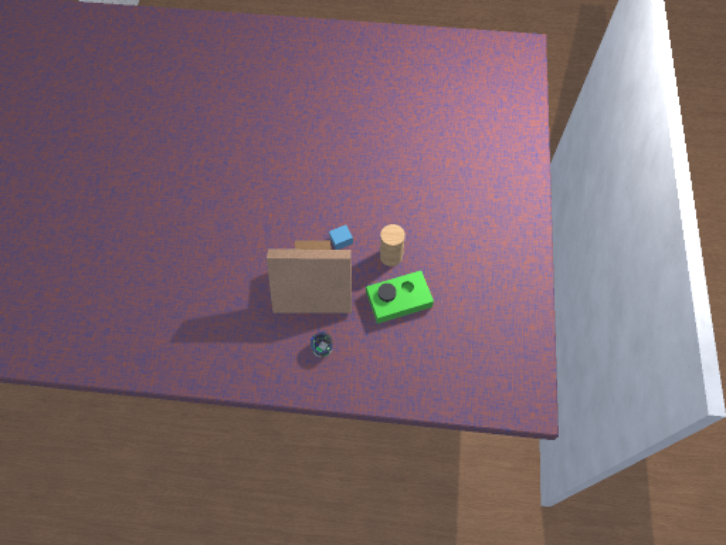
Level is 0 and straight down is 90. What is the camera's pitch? 63°
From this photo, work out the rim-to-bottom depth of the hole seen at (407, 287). 11 millimetres
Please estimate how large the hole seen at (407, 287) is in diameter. 21 millimetres
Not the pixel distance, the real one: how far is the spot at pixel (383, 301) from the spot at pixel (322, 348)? 121 millimetres
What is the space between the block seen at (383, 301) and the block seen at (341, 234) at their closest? 92 millimetres
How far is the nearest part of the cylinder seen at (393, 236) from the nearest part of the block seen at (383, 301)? 32 millimetres
